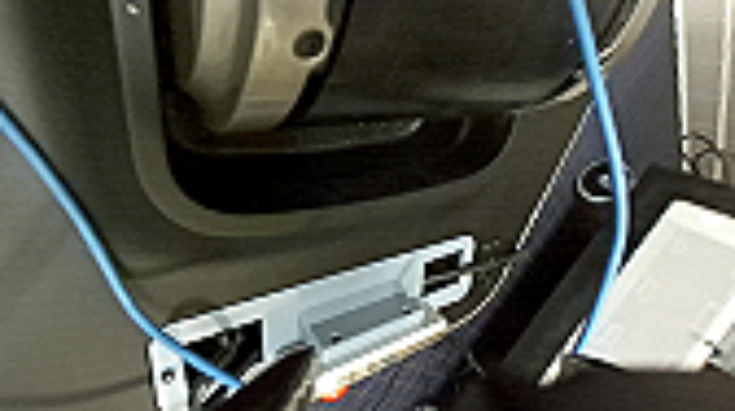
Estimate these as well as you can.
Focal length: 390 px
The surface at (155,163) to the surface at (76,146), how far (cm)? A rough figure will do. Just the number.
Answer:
3
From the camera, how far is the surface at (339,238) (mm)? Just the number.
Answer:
213
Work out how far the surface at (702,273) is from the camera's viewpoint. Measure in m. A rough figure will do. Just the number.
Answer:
0.78
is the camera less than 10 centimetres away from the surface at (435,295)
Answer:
No
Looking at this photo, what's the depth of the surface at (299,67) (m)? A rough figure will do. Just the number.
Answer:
0.10
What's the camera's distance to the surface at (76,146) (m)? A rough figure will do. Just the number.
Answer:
0.13
